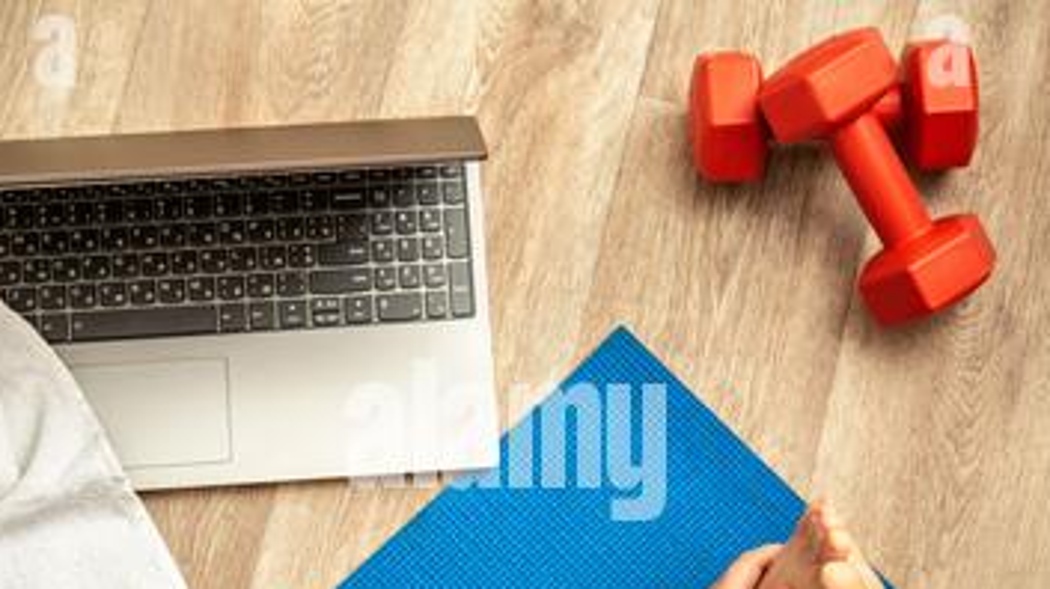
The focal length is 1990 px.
**Estimate the distance that separates the laptop @ (245,290) and the red dumbbell @ (899,111). No need to be exact.**
0.4 meters

**Please report the distance between the lens and the laptop keyboard @ (224,254). No need to be exact.**
1.2 meters

**What is the maximum extent of the red dumbbell @ (899,111)? No need to be exact.**
0.2 meters

